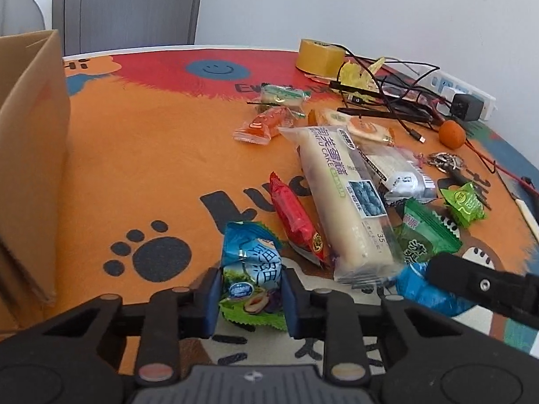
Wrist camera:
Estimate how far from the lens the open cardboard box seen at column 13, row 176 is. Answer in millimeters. Maybe 108 millimeters.
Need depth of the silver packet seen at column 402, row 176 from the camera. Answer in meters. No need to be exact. I'd say 0.26 meters.
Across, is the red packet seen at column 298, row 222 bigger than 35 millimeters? no
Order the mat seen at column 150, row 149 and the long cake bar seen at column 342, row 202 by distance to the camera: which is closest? the long cake bar
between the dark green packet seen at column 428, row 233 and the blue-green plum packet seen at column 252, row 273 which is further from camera The more distant is the dark green packet.
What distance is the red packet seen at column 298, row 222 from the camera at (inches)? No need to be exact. 8 inches, roughly.
